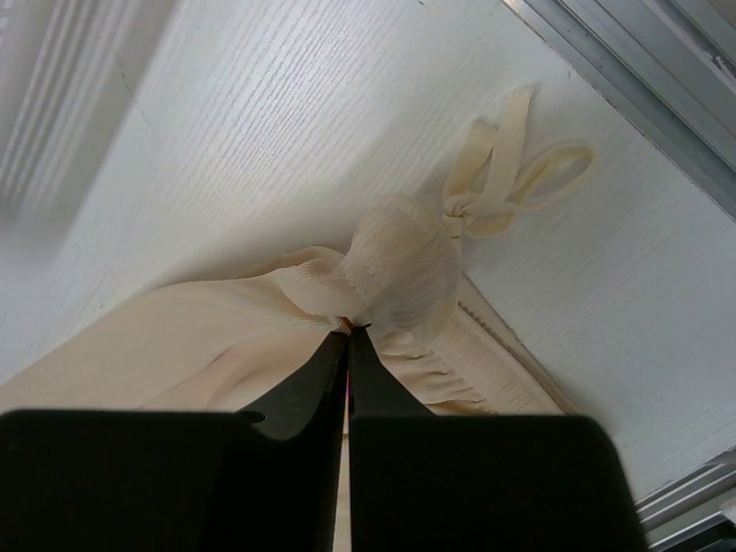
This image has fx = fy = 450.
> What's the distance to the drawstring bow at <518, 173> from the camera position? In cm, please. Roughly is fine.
23 cm.
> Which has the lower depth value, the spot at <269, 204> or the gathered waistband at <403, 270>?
The gathered waistband at <403, 270>.
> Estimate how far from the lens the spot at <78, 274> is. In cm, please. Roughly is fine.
29 cm.
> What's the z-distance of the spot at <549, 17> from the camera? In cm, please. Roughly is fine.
22 cm.
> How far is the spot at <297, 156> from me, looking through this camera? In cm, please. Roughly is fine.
24 cm.
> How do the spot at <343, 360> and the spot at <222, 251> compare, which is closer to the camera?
The spot at <343, 360>.
